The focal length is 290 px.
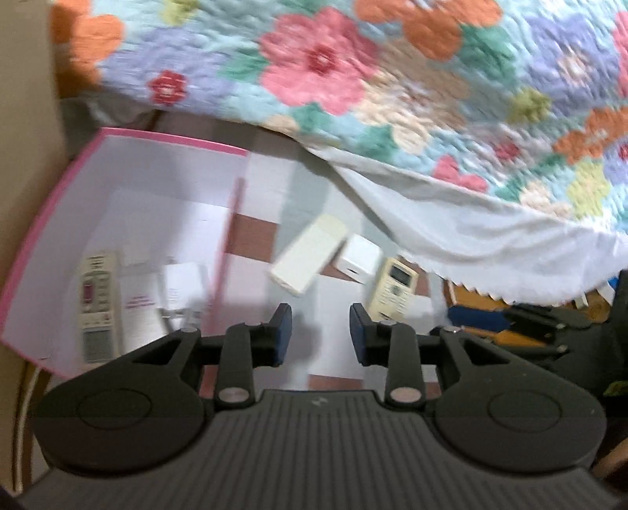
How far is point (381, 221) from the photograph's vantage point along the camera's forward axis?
1.558 ft

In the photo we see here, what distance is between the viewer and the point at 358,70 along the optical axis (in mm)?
339

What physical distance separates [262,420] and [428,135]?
41.9 cm

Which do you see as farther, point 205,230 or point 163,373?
point 205,230

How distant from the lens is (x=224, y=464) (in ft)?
0.13

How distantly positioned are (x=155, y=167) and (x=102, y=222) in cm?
10.7

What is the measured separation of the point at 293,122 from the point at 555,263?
21.26 inches

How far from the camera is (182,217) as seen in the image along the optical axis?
14.52 inches

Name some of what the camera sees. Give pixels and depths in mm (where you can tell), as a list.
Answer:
- white cube (359, 259): 392 mm
- floral quilt (353, 70): 338 mm
- charger (183, 291): 290 mm
- checkered floor (302, 184): 440 mm
- beige remote (395, 289): 396 mm
- pink box (58, 220)

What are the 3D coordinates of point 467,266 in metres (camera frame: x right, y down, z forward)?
(0.265, 0.038, 0.472)

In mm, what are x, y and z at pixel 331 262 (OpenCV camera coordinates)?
(19, 23, 408)

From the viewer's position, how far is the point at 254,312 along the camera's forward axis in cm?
33.2

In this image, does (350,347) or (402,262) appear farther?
(402,262)

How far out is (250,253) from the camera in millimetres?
376

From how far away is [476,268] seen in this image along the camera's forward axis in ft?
1.56

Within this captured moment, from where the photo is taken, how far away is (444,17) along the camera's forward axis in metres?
0.22

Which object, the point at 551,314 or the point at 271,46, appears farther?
the point at 271,46

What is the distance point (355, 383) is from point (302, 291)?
0.427 feet
